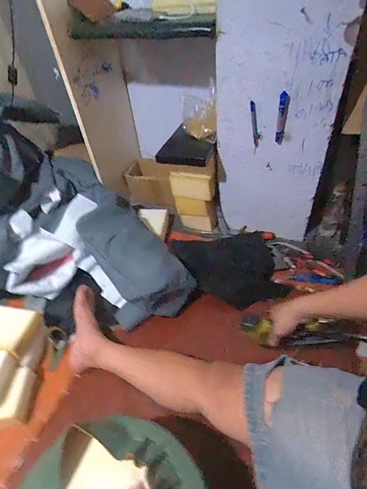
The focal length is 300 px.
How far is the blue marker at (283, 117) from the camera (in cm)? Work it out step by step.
Opposite edges: (286, 91), (278, 144)
Real size parallel to the image plane ≈ 14.8 cm
Apparent size = √((286 - 278)² + (144 - 91)²) = 54 px
Depth = focal length × real size / apparent size = 300 × 14.8 / 54 = 82.2 cm
